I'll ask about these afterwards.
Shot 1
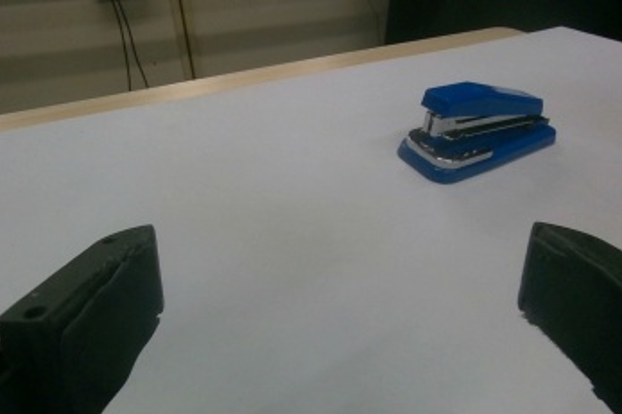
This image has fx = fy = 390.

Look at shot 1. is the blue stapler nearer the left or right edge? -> Right
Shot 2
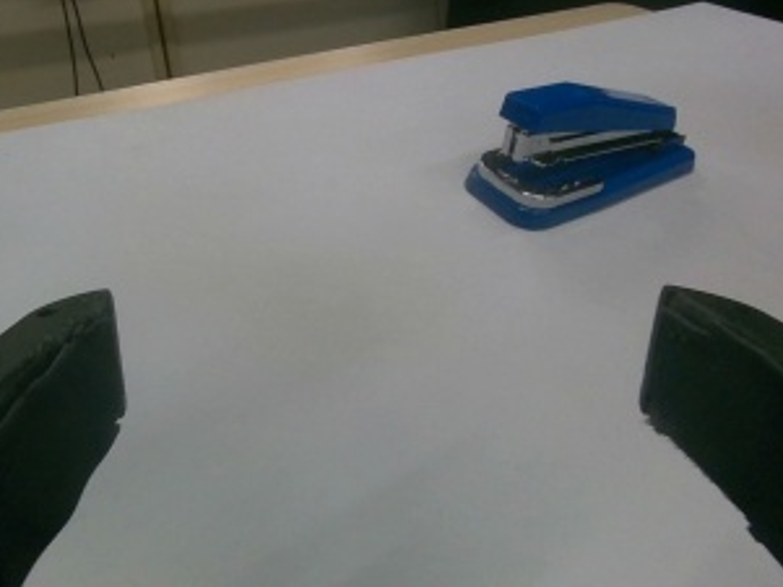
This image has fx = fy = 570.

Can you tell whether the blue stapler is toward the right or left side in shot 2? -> Right
